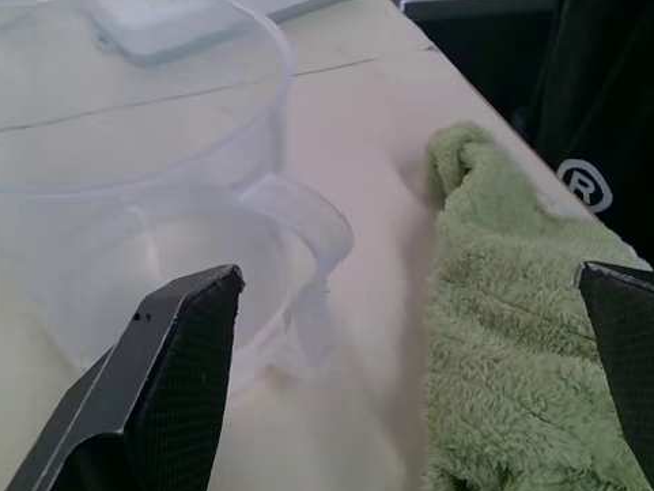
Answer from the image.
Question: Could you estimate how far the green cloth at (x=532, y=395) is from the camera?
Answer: 14.6 cm or so.

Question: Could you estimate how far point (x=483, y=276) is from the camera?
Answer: 18.0 cm or so.

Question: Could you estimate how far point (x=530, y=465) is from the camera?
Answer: 14.1 cm or so.

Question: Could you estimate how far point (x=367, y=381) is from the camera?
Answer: 18.8 cm or so.

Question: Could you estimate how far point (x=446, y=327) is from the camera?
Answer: 16.9 cm or so.

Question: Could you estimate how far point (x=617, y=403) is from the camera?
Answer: 8.5 cm or so.

